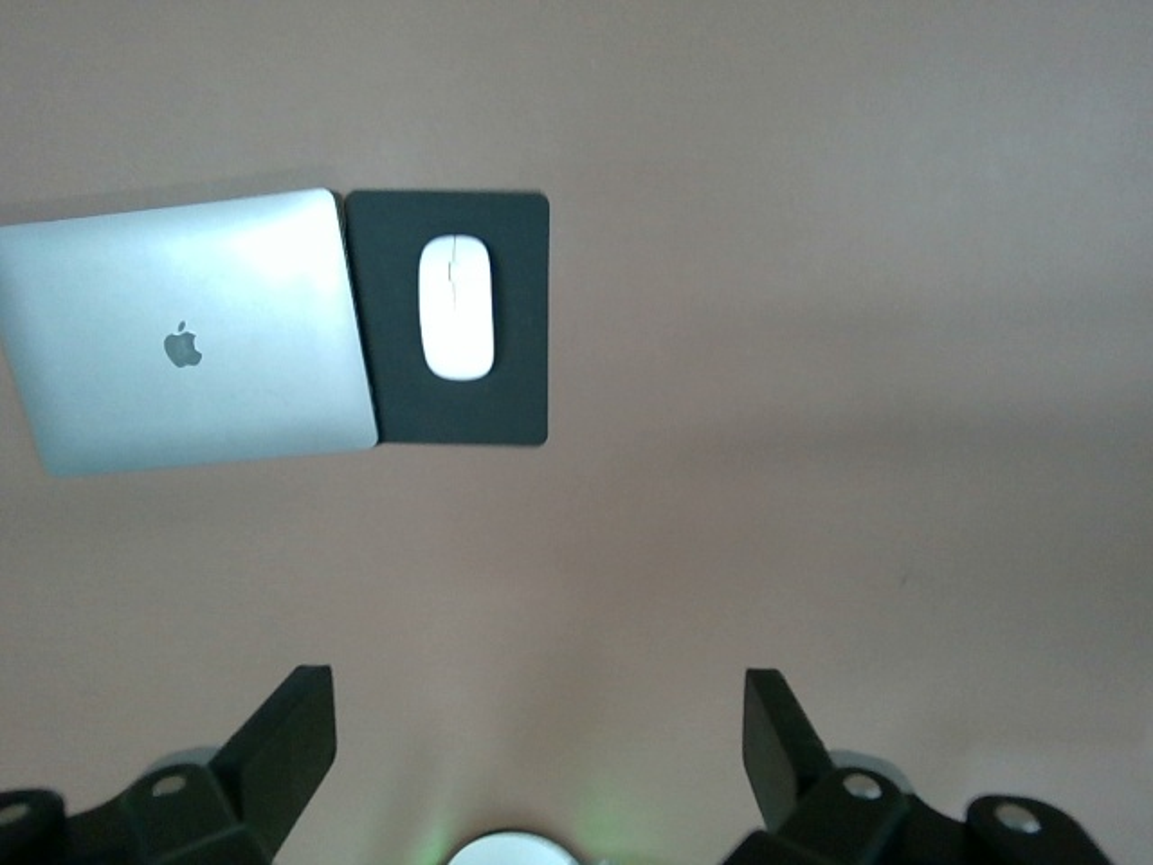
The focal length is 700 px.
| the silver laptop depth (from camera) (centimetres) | 57.8 |
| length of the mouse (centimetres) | 11.7 |
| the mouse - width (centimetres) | 5.7 |
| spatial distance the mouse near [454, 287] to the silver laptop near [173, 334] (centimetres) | 24.1 |
